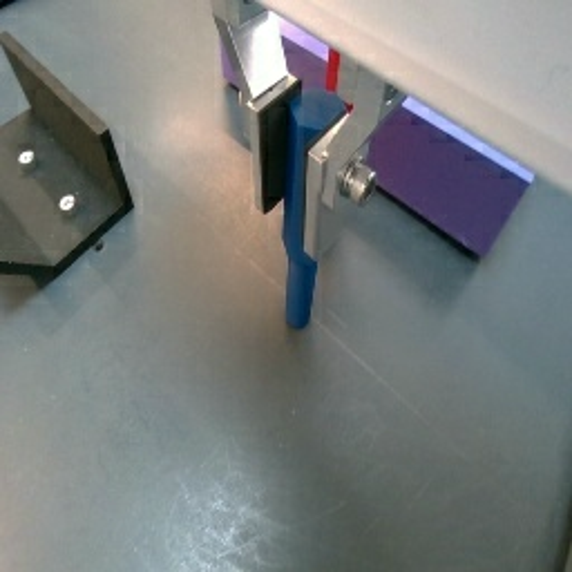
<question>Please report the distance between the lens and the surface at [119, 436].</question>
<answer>17.3 centimeters</answer>
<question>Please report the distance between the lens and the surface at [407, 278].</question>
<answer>21.7 centimeters</answer>
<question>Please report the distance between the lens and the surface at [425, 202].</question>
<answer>22.6 centimeters</answer>
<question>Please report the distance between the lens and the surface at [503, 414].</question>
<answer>18.2 centimeters</answer>
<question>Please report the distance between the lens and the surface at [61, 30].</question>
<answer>33.1 centimeters</answer>
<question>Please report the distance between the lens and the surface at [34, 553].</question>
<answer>15.1 centimeters</answer>
